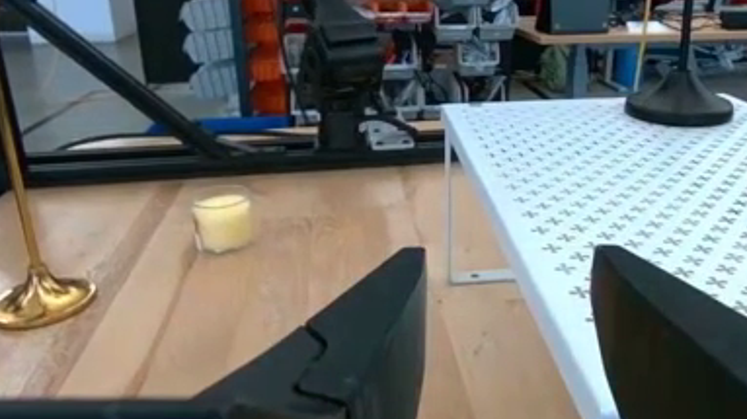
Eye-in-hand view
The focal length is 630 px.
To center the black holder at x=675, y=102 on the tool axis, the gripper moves 0.132 meters to the right and 0.047 meters down.
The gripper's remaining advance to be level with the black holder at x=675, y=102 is 0.288 meters.
